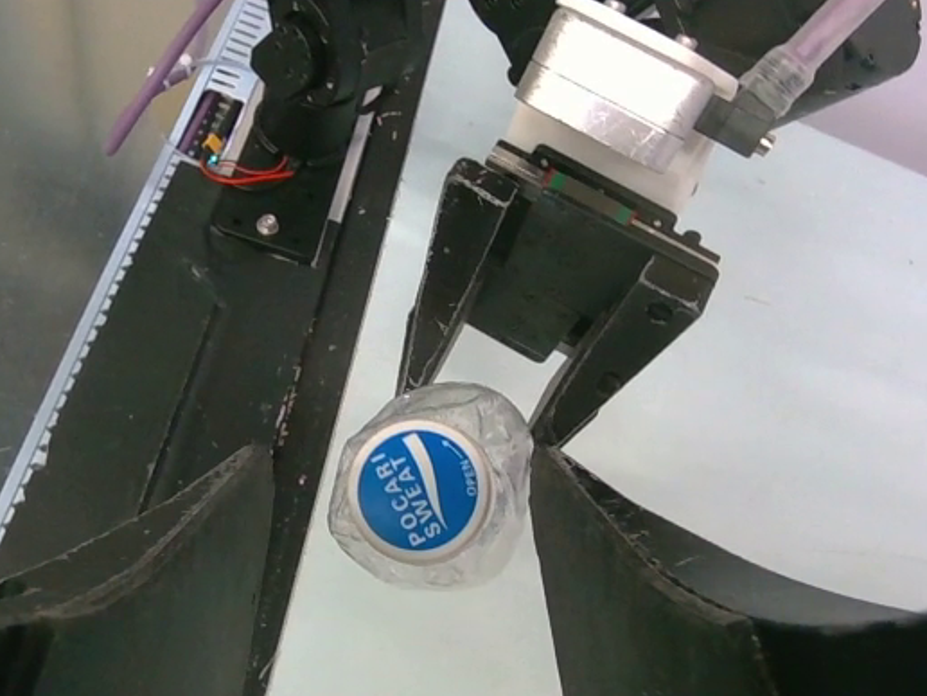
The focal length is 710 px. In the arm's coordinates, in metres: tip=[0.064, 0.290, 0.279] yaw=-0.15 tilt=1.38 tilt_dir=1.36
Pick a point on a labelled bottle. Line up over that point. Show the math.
Labelled bottle: pixel (430, 491)
Going straight down, the gripper lands at: (399, 459)
Offset right in the image ≈ 0.004 m
Offset up in the image ≈ -0.008 m
Image right, in the arm's axes = (cos(yaw), sin(yaw)) = (cos(-0.15), sin(-0.15)) = (0.989, -0.149)
Image up, in the arm's axes = (-sin(yaw), cos(yaw)) = (0.149, 0.989)
Move = offset right × image right + offset up × image up = 0.004 × (0.989, -0.149) + (-0.008) × (0.149, 0.989) = (0.003, -0.009) m
Goal = tip + move = (0.064, 0.290) + (0.003, -0.009) = (0.067, 0.281) m
Distance to move = √(0.003² + (-0.009)²) = 0.009 m
Lined up before moving (within 0.02 m)? 0.009 < 0.02, so yes
